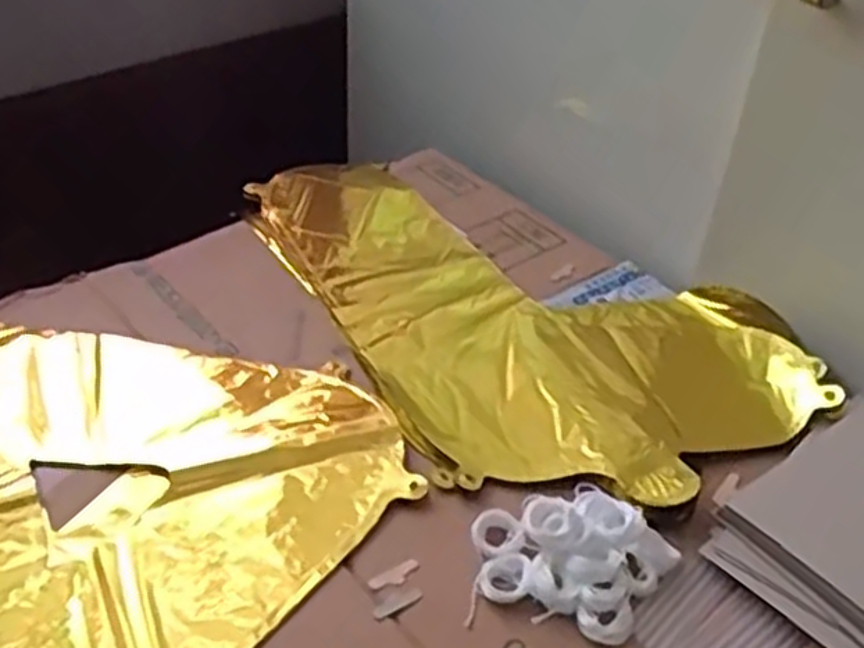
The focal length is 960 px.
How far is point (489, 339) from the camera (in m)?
0.643
